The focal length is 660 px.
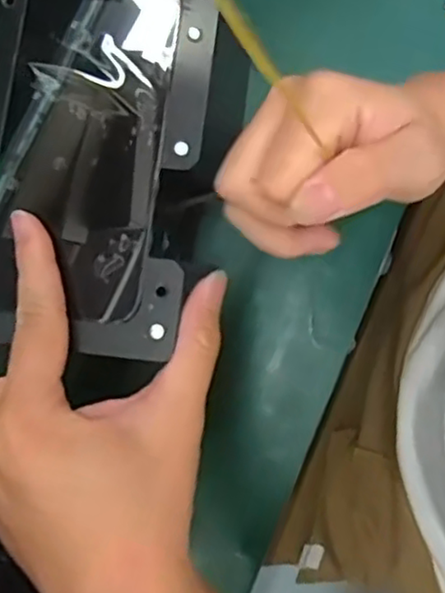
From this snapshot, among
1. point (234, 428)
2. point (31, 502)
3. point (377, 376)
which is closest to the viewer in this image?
point (31, 502)

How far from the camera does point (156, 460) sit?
0.290 meters

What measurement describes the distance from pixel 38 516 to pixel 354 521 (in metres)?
0.344

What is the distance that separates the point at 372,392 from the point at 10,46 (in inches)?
15.32

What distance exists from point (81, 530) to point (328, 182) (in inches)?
6.38

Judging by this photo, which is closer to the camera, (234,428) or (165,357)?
(165,357)

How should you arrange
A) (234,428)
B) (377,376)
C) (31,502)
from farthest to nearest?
(377,376) → (234,428) → (31,502)

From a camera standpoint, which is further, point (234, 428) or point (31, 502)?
point (234, 428)

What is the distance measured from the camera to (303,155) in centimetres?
24.4

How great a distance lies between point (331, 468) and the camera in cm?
55.6

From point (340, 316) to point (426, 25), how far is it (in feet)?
0.627

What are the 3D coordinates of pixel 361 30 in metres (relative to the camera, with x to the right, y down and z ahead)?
(0.090, -0.172, 0.395)

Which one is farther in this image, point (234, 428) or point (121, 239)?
point (234, 428)

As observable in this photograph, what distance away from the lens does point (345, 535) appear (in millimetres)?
559

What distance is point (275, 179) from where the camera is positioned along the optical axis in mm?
248

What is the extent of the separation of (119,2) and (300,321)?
205mm

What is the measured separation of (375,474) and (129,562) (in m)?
0.308

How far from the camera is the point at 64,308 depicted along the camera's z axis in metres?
0.298

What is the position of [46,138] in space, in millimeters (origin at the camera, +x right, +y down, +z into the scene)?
(-81, -75, 310)

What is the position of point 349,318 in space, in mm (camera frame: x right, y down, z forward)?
(77, 11, 394)

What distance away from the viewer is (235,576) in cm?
39.3

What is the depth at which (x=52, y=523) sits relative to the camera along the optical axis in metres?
0.282

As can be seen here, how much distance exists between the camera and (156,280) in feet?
0.986
